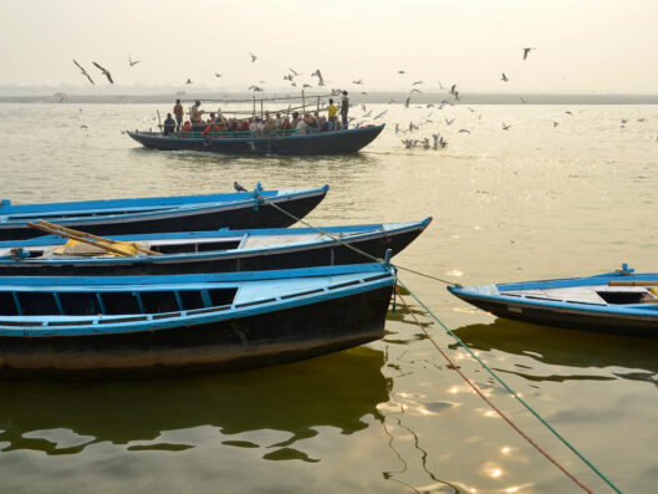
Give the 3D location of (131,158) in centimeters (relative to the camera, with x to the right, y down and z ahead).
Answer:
(-989, -442, 3332)

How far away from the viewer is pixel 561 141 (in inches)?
1780

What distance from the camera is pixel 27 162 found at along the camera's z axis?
32214 millimetres

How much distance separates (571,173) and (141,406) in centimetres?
2293

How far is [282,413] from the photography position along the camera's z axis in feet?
23.9

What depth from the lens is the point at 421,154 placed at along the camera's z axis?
34.4 metres

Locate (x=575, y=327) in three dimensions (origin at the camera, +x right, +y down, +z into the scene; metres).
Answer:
(3.26, 1.07, 8.76)

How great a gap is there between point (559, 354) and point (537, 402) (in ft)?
5.02

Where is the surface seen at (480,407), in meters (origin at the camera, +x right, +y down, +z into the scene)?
(1.68, 1.78, 7.33)

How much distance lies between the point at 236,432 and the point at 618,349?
520cm

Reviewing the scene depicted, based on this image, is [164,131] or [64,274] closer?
[64,274]

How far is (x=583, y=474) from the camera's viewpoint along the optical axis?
6047 millimetres

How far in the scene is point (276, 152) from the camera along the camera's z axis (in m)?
31.5

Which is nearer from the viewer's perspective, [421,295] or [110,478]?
[110,478]

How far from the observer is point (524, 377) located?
8023 millimetres

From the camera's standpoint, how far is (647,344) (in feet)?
29.2

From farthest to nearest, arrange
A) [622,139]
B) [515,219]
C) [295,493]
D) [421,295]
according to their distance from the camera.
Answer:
[622,139]
[515,219]
[421,295]
[295,493]

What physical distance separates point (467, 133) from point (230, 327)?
52112 mm

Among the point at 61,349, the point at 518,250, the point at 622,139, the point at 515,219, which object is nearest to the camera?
the point at 61,349

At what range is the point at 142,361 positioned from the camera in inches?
307

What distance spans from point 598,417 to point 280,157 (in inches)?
1021

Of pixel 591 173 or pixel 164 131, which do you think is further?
pixel 164 131

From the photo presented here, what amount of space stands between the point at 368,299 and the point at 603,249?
7998 mm
